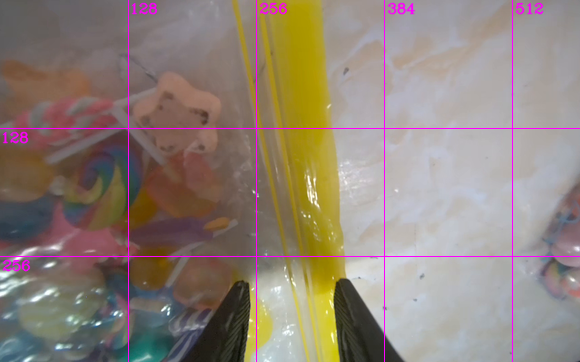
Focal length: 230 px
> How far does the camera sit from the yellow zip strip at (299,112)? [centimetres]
8.1 cm
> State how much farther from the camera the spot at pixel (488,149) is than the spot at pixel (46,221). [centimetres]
2.6 cm
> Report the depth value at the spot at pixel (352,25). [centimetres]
7.3 cm
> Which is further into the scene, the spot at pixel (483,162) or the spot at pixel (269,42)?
the spot at pixel (483,162)
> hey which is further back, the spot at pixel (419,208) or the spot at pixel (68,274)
the spot at pixel (419,208)
